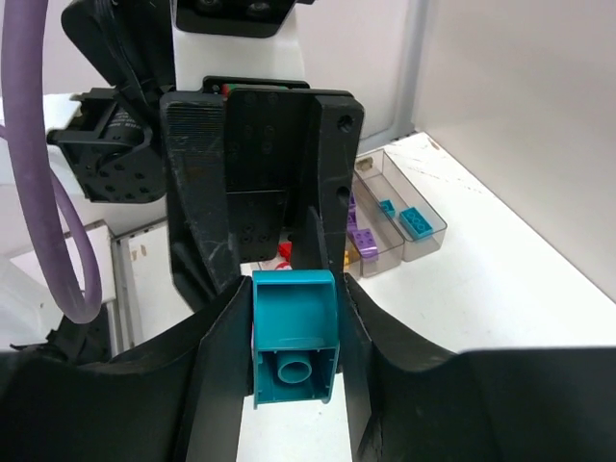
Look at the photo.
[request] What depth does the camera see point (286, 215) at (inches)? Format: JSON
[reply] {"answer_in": 8.6}
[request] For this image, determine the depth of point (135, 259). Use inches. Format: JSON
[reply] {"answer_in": 28.6}
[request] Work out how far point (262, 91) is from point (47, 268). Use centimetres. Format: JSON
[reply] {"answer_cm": 10.8}
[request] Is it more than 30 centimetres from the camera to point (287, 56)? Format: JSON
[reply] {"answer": false}
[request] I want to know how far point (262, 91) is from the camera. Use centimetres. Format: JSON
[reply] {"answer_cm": 16.6}
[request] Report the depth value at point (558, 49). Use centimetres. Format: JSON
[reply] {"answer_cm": 52.9}
